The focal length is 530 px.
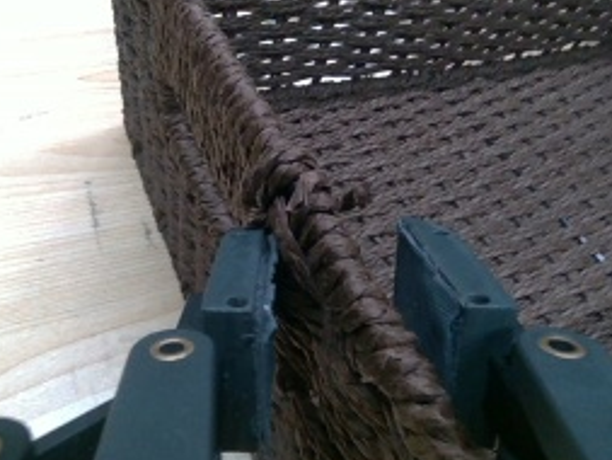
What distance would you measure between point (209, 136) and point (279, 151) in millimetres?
52

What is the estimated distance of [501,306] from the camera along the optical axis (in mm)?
77

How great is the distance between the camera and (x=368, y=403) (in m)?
0.080

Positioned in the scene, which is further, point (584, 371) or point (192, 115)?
point (192, 115)

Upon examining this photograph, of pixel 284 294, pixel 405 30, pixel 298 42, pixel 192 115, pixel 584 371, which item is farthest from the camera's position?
pixel 405 30

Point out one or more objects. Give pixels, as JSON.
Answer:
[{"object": "wall", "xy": [180, 127]}]

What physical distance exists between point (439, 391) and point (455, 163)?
223mm

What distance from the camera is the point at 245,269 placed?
3.38 inches

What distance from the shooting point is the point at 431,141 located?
28.5 centimetres

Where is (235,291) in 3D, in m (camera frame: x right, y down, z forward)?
(-0.011, 0.009, 0.079)

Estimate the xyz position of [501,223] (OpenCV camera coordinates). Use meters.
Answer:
(0.093, -0.003, 0.256)

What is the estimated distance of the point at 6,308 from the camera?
196 mm

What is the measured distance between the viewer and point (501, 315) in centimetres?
7.7

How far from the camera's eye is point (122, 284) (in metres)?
0.211

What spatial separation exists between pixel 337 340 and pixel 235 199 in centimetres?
5.3

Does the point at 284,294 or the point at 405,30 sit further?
the point at 405,30

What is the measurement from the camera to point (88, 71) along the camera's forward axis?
0.295 meters

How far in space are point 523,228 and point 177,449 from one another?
0.235m
